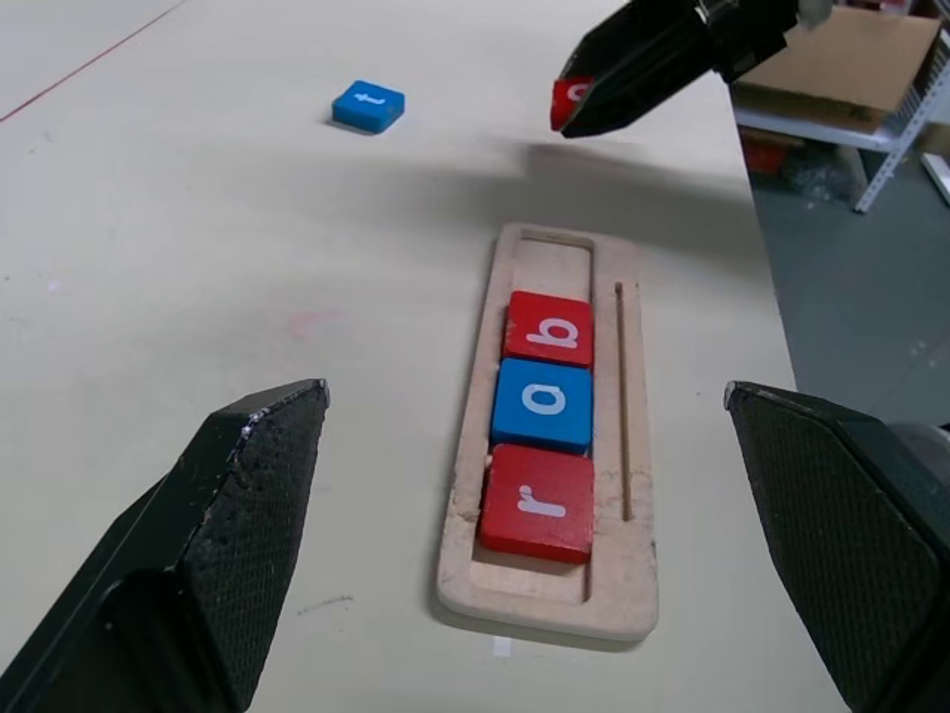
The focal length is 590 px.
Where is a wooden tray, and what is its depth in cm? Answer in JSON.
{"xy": [604, 597], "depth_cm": 16.1}
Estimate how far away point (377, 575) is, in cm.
16.6
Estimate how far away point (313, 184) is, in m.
0.284
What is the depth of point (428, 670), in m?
0.150
